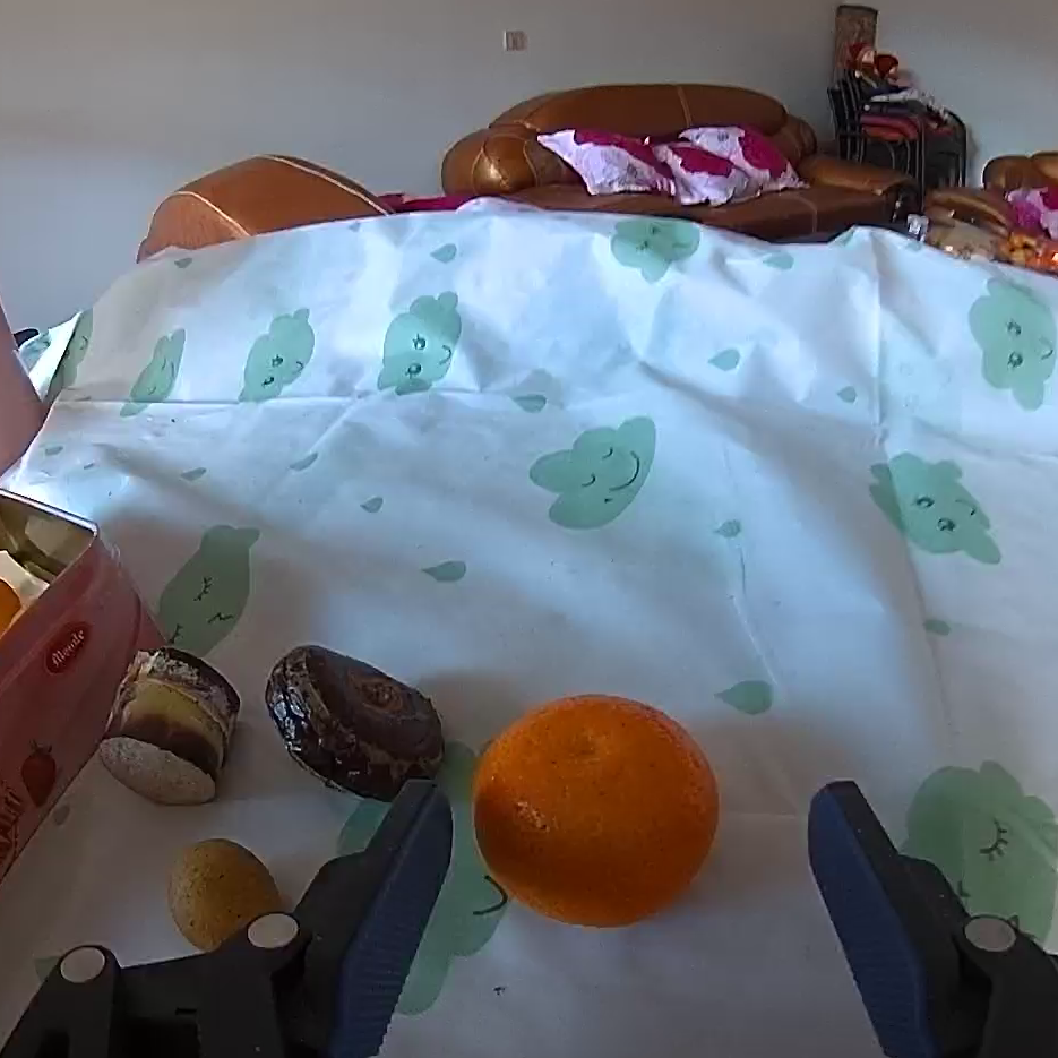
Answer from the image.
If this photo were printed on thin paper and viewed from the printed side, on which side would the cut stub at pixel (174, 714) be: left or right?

left

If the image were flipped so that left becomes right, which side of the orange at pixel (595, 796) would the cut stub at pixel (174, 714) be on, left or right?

right

